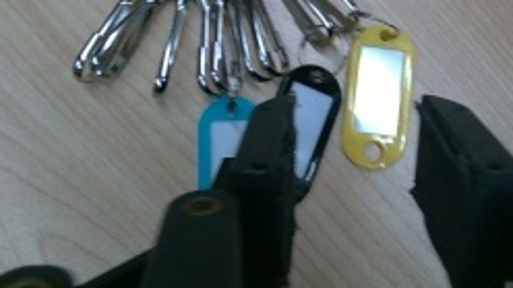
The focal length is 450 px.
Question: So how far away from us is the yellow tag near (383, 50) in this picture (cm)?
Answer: The camera is 15.0 centimetres from the yellow tag near (383, 50).

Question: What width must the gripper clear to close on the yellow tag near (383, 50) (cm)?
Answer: Probably around 2.1 centimetres.

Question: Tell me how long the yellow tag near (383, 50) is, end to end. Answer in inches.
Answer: 1.9 inches.

